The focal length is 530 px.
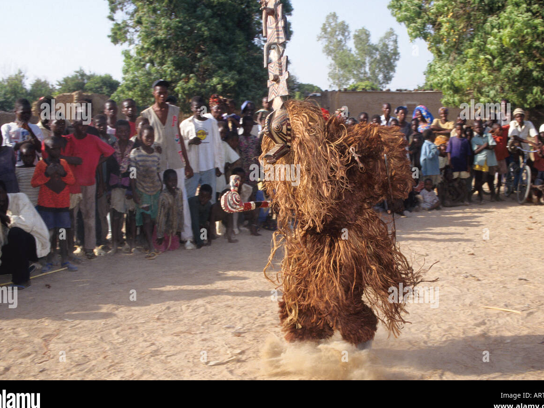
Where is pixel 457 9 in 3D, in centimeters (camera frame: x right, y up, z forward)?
(511, 536, 1438)

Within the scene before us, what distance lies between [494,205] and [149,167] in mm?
7095

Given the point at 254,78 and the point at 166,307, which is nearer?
the point at 166,307

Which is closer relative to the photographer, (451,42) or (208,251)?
(208,251)

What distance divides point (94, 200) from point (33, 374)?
11.7ft

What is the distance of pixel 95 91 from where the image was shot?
95.7 feet

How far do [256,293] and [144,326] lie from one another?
1399 mm

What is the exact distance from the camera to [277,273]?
4.37m

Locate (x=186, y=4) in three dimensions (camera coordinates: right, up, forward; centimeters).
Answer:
(-269, 626, 1643)

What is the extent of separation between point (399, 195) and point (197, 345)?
2.07 metres

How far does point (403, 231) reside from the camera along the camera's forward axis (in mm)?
8607

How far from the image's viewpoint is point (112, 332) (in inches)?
186

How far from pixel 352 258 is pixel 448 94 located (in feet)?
40.0

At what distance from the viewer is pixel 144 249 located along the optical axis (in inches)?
297

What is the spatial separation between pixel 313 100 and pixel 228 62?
1332 cm

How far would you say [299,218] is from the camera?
3.86 meters

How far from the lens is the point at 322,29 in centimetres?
5632

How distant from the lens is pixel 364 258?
3834 millimetres

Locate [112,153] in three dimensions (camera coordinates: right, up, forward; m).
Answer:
(-2.21, 0.70, 7.30)

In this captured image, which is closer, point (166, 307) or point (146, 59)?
point (166, 307)

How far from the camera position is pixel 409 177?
4.10 m
